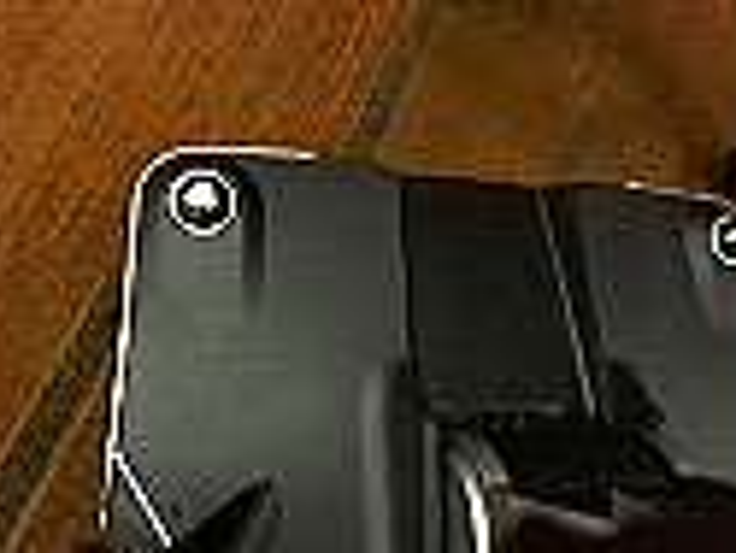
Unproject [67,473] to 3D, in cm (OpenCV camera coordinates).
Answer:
(-34.3, 22.6, 60.4)

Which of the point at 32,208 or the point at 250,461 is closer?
the point at 250,461

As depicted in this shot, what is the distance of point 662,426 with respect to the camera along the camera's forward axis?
496 millimetres

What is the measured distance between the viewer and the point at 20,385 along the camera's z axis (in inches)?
23.88

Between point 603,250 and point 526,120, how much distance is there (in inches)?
15.87

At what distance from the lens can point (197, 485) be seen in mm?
380

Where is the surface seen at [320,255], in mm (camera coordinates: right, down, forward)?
(-39, -17, 445)

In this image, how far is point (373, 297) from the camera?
446 mm

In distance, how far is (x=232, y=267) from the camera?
425mm

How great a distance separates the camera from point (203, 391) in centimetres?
39.8

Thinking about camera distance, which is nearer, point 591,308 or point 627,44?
point 591,308

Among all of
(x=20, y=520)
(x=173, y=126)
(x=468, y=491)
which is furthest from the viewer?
(x=173, y=126)

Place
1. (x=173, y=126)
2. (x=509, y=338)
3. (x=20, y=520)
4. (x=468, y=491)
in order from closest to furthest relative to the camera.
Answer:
(x=468, y=491) → (x=509, y=338) → (x=20, y=520) → (x=173, y=126)

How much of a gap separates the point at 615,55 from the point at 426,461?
84.3cm

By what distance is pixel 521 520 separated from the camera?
314 mm

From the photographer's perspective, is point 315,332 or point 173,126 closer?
point 315,332

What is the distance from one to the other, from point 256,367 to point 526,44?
751mm

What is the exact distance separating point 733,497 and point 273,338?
1.014 feet

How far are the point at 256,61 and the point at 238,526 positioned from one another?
0.743m

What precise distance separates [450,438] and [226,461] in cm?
16.4

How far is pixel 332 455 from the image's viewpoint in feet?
1.326

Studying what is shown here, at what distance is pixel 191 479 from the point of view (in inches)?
14.98

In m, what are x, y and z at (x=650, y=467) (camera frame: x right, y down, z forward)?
(0.187, 0.127, 0.357)
